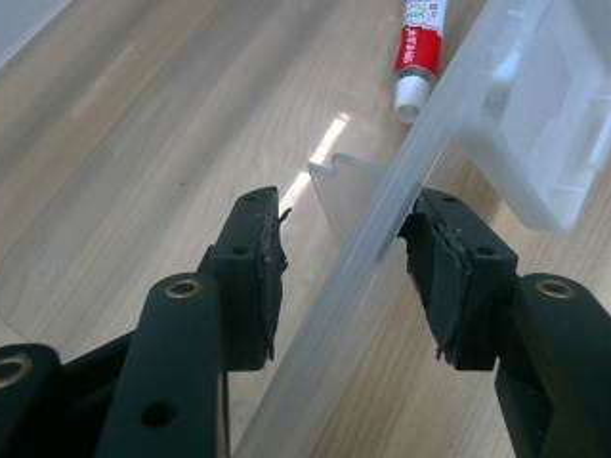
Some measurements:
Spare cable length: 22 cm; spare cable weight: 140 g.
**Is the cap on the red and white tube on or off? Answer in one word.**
On

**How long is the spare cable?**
The spare cable is 22 cm long.

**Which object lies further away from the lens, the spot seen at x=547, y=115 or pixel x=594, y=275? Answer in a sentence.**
Of the spot seen at x=547, y=115 and pixel x=594, y=275, the one farther from the camera is pixel x=594, y=275.

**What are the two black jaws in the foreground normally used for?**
They are used to grip and hold objects.

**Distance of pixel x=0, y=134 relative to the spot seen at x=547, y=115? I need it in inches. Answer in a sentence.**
A straight line from the spot seen at x=547, y=115 to pixel x=0, y=134 would be 10.8 inches long.

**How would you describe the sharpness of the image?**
Slightly soft and grainy

